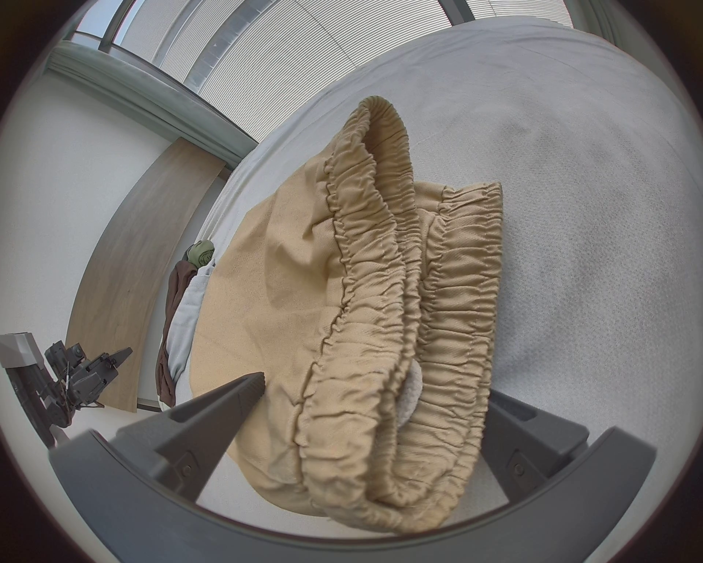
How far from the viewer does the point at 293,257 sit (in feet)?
0.349

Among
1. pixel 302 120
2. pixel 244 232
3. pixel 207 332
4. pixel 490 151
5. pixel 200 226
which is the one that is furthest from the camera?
pixel 200 226

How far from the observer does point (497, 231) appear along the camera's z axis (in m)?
0.064

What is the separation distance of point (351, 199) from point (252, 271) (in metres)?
0.121

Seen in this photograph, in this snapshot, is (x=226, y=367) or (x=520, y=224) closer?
(x=520, y=224)

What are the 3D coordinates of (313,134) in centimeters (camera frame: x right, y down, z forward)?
(-7.1, -28.1, 30.4)

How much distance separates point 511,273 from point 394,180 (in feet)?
0.218

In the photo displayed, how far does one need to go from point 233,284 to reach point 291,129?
547 millimetres

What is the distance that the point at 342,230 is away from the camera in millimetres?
81

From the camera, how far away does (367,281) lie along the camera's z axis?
0.242 ft

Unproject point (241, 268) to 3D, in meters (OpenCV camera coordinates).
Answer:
(-0.103, -0.012, 0.163)

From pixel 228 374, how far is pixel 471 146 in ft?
0.739

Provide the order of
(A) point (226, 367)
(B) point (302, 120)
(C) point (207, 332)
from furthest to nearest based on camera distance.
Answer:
(B) point (302, 120) > (C) point (207, 332) > (A) point (226, 367)

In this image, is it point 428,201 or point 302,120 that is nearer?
point 428,201

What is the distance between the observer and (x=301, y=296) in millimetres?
111

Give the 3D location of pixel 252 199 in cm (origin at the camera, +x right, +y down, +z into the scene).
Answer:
(-21.5, -17.9, 36.6)

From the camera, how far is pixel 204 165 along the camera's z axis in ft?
2.978

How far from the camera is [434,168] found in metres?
0.110

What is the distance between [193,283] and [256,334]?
0.373 metres

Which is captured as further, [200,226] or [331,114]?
[200,226]

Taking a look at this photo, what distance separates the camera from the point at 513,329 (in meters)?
0.060

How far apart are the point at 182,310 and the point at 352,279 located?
1.549 feet

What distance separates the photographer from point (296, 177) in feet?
0.482
